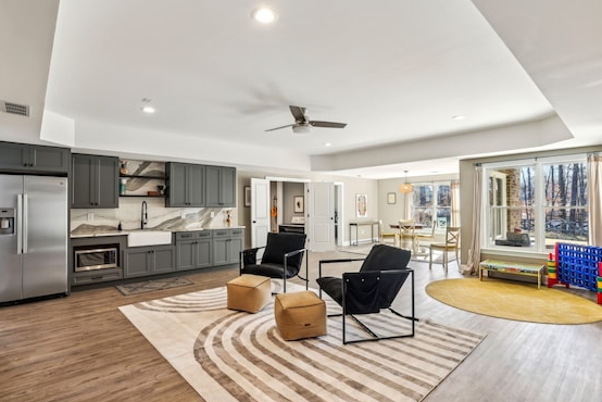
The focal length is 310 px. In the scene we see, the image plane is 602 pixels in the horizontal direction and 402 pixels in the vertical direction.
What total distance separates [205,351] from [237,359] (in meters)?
0.34

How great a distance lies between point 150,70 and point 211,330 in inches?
105

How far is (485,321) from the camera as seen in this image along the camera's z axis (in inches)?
144

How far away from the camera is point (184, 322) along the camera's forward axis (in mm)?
3457

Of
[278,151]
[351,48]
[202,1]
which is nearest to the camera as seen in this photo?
[202,1]

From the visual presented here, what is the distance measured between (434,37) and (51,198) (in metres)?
5.09

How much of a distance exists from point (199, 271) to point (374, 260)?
155 inches

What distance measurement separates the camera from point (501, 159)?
19.6ft

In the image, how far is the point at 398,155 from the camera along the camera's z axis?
6748 mm

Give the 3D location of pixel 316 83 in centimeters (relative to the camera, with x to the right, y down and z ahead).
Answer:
(16, -124, 336)

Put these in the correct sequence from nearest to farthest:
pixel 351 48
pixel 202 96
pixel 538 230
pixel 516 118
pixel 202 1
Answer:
pixel 202 1
pixel 351 48
pixel 202 96
pixel 516 118
pixel 538 230

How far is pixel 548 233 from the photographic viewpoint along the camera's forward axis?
570cm

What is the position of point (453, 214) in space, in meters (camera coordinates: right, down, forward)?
(4.55, 0.42, 9.62)

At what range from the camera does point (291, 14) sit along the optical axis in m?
2.16

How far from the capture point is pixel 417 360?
267cm

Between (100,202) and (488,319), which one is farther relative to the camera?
(100,202)

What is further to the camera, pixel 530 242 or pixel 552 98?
pixel 530 242

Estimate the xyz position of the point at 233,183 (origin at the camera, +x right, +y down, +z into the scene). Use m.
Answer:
(-1.51, -0.39, 6.88)

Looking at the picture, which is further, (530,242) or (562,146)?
(530,242)

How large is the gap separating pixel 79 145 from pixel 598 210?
25.6 ft

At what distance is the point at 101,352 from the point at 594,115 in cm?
546

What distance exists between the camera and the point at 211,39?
2460 millimetres

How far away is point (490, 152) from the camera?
553cm
